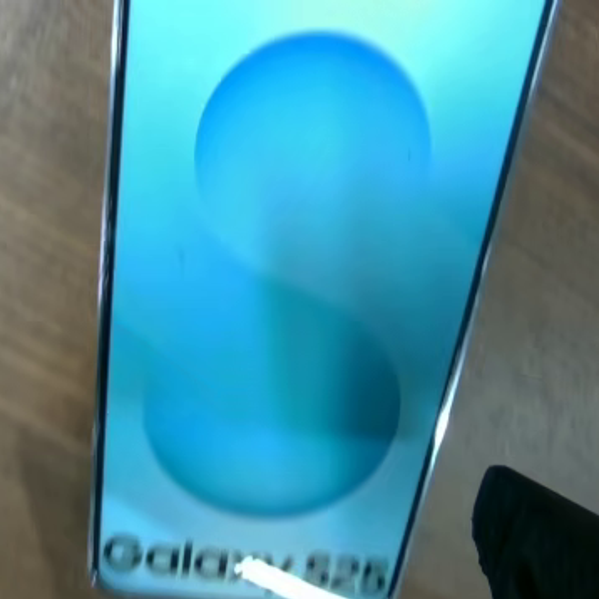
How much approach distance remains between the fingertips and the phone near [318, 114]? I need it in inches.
1 in ahead.
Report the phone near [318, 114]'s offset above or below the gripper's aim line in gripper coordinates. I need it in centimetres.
It's 6 cm up in the gripper's frame.
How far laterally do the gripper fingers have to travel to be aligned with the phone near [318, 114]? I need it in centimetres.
Roughly 2 cm to the right.
